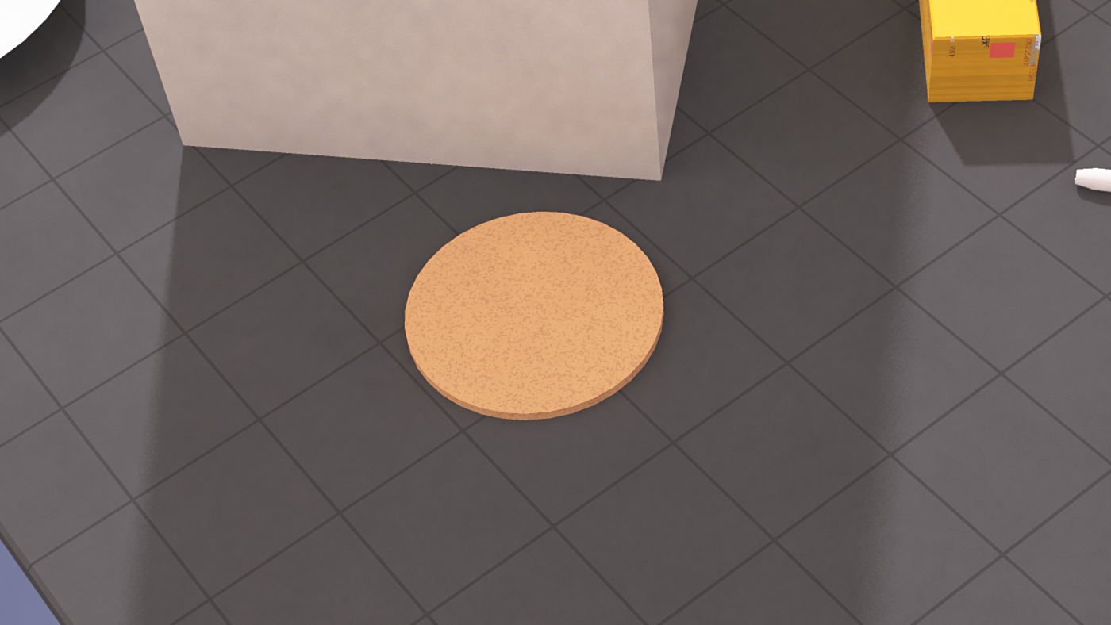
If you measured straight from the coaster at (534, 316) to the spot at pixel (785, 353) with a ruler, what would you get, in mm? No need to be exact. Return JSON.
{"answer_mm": 94}

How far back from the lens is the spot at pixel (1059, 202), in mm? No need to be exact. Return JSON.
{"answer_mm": 759}

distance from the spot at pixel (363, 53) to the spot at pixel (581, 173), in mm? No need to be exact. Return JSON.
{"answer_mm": 99}

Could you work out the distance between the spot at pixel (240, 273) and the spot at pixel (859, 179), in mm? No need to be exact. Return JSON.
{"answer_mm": 245}

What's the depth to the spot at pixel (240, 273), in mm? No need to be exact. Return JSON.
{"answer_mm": 774}

